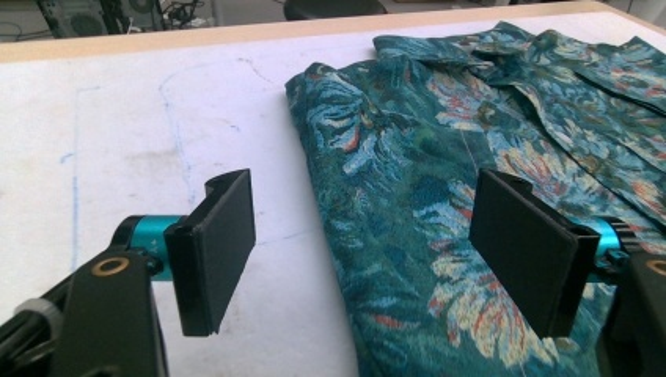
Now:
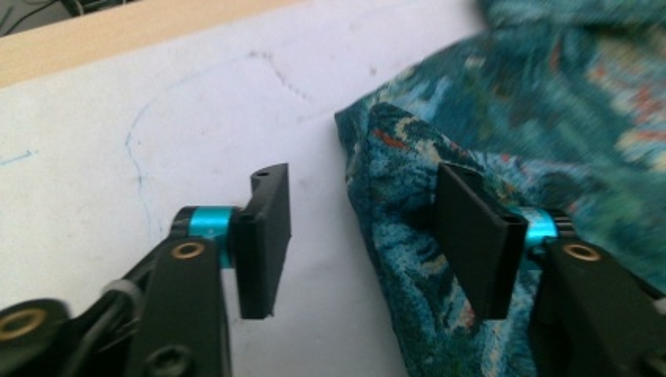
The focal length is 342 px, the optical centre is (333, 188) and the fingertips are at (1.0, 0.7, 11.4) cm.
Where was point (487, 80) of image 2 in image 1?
[370, 79]
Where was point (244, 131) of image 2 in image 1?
[232, 91]
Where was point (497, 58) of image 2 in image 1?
[375, 70]
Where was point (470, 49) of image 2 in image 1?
[361, 64]
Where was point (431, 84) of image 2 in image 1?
[338, 76]
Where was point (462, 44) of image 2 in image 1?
[358, 62]
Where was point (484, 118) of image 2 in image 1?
[366, 95]
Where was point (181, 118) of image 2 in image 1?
[194, 82]
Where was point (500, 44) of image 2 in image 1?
[377, 63]
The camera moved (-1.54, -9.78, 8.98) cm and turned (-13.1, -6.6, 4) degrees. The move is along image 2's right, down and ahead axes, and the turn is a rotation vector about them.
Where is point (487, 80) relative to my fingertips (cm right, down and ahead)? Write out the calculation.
Same point in image 1: (370, 79)
Lens distortion: small
Without the rotation = (370, 79) rotated by (13.1, 6.6, -4) degrees = (405, -23)
Disparity in y = -23 - 80 = -103 px
Pixels from centre = -23 - 188 = -211 px
Depth = (focal length * move down - pixels from centre * move ahead) / disparity = (342 * (-9.78) - (-211) * 8.98) / (-103) = (-3344.76 - (-1894.78)) / (-103) = -1449.98 / (-103) = 14.1 cm
Right of the camera = (x - centre x) * depth / focal length = (487 - 333) * 14.1 / 342 = 6.3 cm
Down from the camera = (y - centre y) * depth / focal length = (80 - 188) * 14.1 / 342 = -4.5 cm
From the fingertips = (right, down, depth) - fingertips = (6.3, -4.5, 14.1) - (1.0, 0.7, 11.4) = (5.3, -5.2, 2.7) cm
Would the fingertips close on that exact spot? no
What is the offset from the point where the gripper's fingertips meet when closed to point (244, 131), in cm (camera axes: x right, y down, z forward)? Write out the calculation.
Same point in image 1: (232, 91)
Lens distortion: small
Without the rotation = (232, 91) rotated by (13.1, 6.6, -4) degrees = (257, 10)
Disparity in y = 10 - 131 = -121 px
Pixels from centre = 10 - 188 = -178 px
Depth = (focal length * move down - pixels from centre * move ahead) / disparity = (342 * (-9.78) - (-178) * 8.98) / (-121) = (-3344.76 - (-1598.44)) / (-121) = -1746.32 / (-121) = 14.4 cm
Right of the camera = (x - centre x) * depth / focal length = (244 - 333) * 14.4 / 342 = -3.7 cm
Down from the camera = (y - centre y) * depth / focal length = (131 - 188) * 14.4 / 342 = -2.4 cm
From the fingertips = (right, down, depth) - fingertips = (-3.7, -2.4, 14.4) - (1.0, 0.7, 11.4) = (-4.7, -3.1, 3.0) cm
Would the fingertips close on that exact spot? no
